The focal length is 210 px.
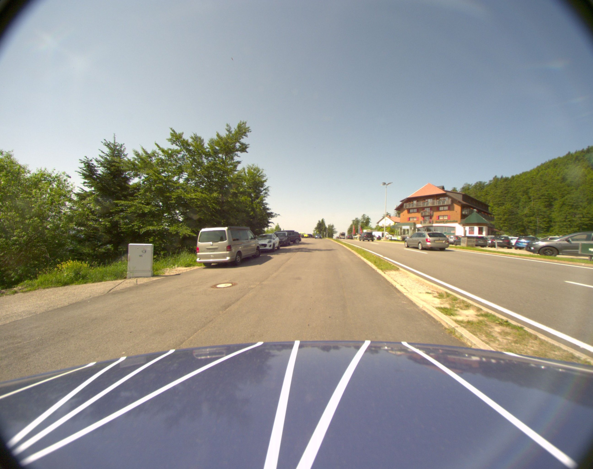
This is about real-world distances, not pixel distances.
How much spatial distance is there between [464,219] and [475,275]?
69266mm

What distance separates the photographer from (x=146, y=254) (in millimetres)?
8221

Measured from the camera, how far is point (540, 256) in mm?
12676

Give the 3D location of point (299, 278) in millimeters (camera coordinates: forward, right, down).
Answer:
(7687, 65, 1541)

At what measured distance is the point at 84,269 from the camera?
25.4 ft

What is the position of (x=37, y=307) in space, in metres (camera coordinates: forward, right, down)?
(5.44, -6.79, 1.85)

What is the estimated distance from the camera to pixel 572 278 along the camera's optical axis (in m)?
6.87

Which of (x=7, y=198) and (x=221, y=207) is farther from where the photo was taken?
(x=221, y=207)

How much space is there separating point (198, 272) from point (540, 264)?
16111mm

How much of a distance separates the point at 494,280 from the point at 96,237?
18637mm

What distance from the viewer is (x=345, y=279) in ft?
23.9

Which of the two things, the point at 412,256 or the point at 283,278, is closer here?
the point at 283,278

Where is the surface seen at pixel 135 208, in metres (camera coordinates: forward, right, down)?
(12.02, -9.37, -1.61)

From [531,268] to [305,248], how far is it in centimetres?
1422

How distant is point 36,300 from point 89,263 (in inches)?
345

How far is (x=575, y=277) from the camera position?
703 centimetres

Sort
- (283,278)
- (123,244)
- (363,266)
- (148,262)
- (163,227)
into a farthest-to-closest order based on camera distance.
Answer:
(123,244) > (163,227) > (363,266) > (148,262) > (283,278)

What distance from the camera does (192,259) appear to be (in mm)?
11834

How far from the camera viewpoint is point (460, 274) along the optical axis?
7695 millimetres

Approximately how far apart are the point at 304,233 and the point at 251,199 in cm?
4743

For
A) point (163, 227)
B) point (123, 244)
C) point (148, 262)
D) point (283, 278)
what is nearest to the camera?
point (283, 278)

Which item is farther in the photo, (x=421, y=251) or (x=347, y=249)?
(x=347, y=249)

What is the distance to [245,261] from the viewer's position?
12.7 metres
